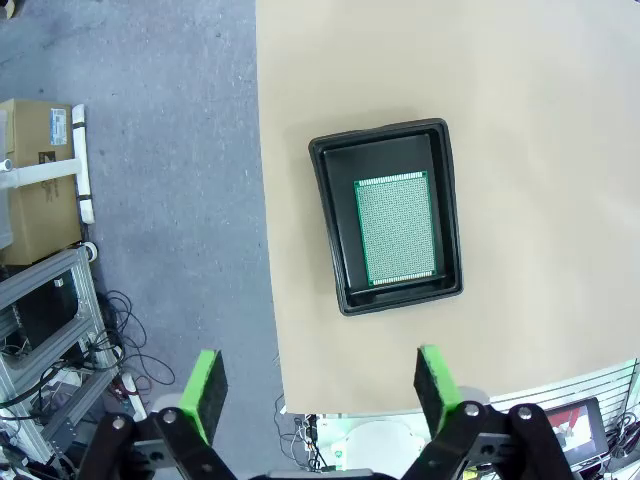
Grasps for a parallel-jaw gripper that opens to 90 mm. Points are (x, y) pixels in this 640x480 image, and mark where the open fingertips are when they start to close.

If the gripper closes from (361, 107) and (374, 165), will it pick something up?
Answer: Yes

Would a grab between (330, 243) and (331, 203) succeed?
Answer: No

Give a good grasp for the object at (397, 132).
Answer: [[429, 210], [458, 205]]

